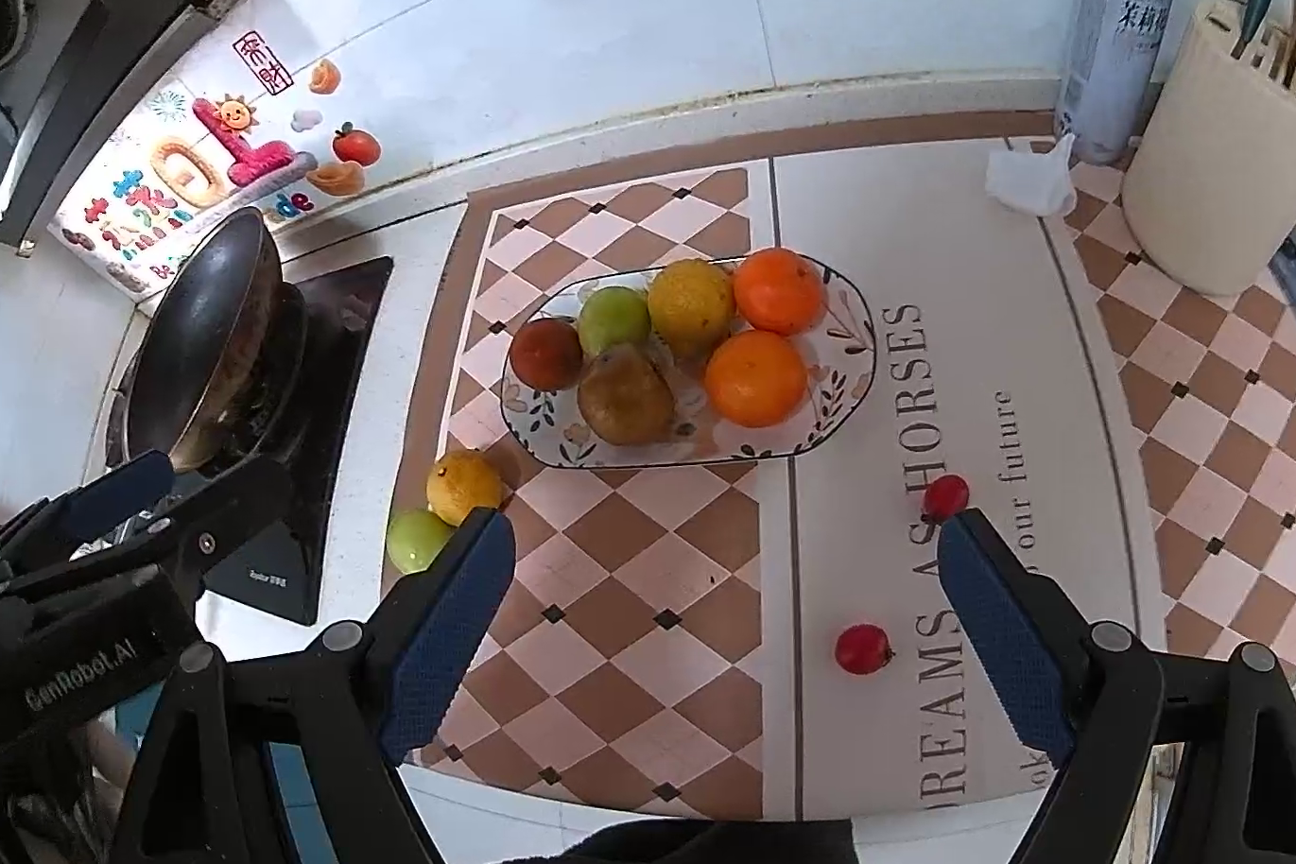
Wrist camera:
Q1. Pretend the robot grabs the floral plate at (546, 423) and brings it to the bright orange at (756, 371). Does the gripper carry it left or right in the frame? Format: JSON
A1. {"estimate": "right"}

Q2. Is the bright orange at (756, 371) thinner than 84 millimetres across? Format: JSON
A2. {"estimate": true}

